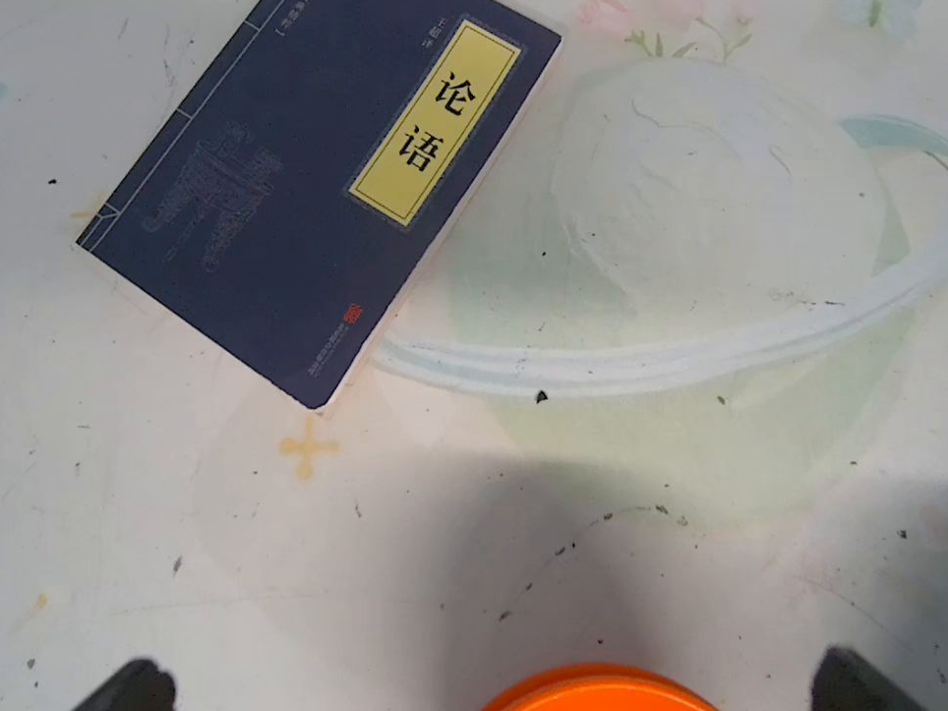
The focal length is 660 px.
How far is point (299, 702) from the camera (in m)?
0.240
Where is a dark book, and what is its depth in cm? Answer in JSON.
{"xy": [320, 155], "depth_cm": 28.2}
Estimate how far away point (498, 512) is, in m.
0.255
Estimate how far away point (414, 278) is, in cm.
26.9
